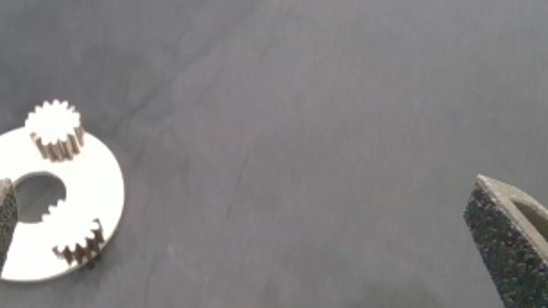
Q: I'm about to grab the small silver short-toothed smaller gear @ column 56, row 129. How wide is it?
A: 39 mm
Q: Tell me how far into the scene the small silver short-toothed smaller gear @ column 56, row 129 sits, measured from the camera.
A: 455 mm
